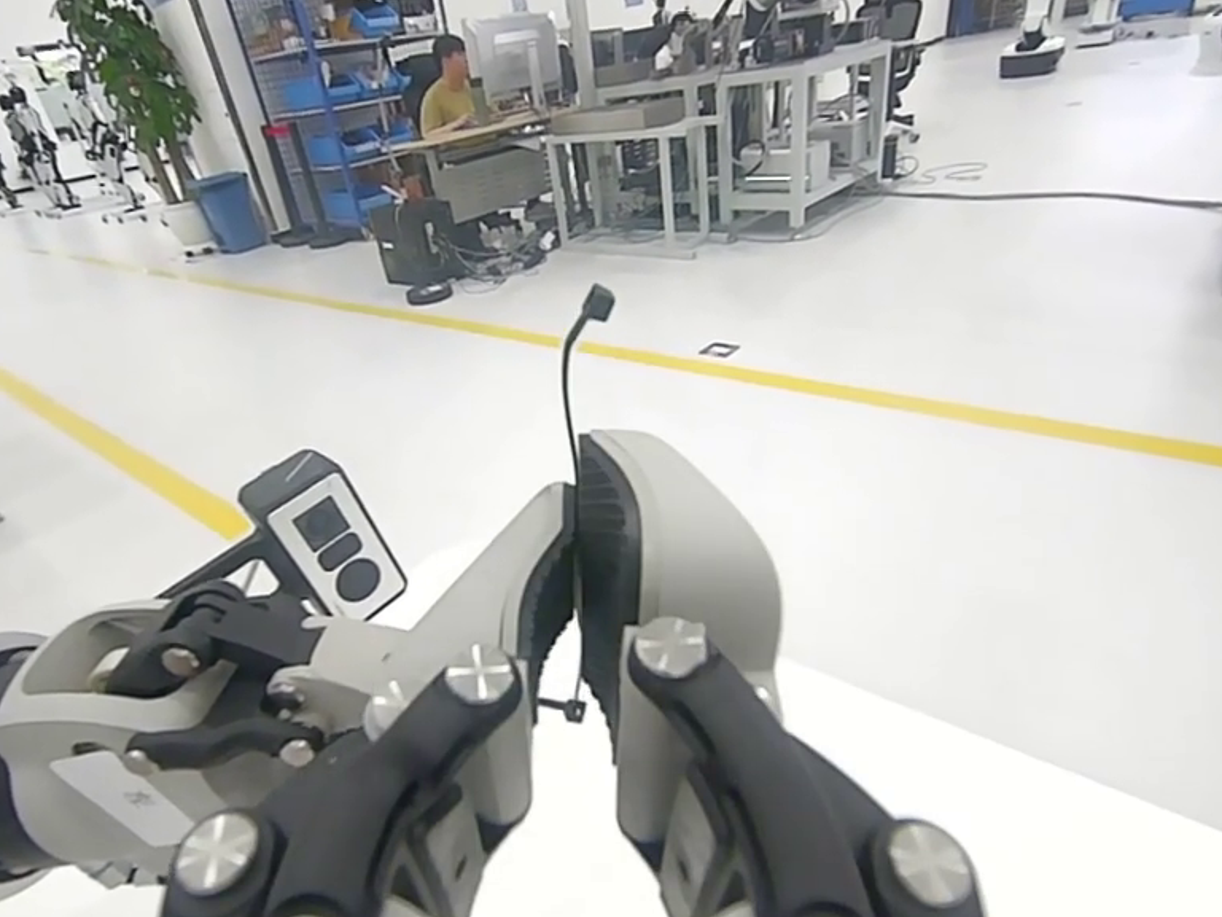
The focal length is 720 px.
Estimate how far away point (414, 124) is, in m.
4.626
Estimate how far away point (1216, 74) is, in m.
4.924
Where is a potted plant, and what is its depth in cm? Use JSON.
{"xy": [105, 15], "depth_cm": 460.8}
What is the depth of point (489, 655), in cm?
8.7
